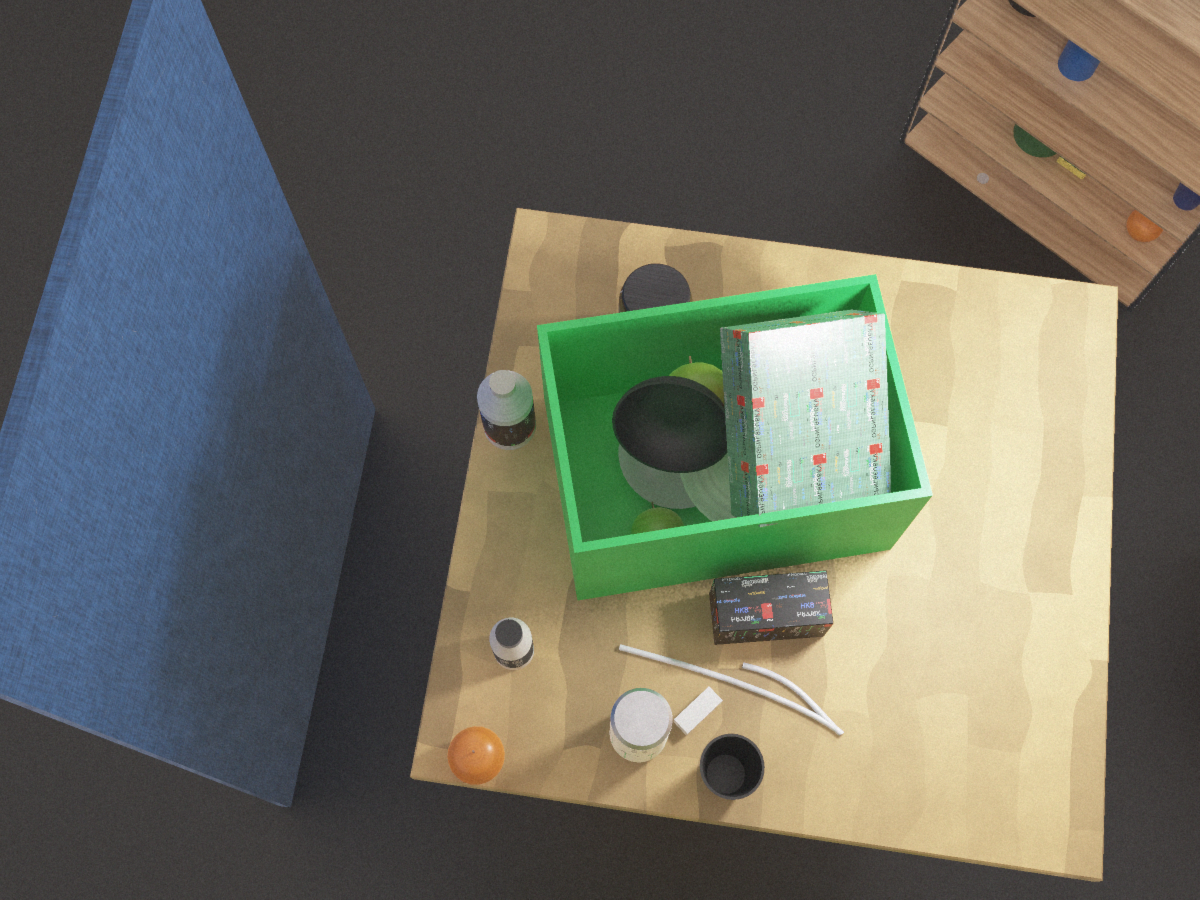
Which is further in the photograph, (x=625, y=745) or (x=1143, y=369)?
(x=1143, y=369)

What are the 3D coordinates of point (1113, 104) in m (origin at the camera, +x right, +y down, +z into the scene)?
(0.898, -0.604, 2.420)

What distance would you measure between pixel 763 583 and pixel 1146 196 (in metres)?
1.39

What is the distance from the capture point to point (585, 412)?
1710mm

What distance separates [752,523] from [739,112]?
5.426 feet

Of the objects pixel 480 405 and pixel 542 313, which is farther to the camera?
pixel 542 313

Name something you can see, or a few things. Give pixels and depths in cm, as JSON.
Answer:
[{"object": "can", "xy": [640, 724], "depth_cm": 146.8}]

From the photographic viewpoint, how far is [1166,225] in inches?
98.23

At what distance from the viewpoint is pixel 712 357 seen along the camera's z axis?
1.66 m

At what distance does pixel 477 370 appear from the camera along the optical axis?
269.9 centimetres

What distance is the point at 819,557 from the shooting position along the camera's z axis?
1.63 m

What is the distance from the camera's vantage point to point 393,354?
8.890 ft

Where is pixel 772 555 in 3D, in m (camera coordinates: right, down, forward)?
(0.197, 0.121, 1.584)

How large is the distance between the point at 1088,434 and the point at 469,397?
1.30m

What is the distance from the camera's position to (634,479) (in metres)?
1.67

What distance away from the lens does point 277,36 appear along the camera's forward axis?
2.95 m

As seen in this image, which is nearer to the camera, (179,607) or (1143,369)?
(179,607)

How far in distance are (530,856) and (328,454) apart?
0.78 m
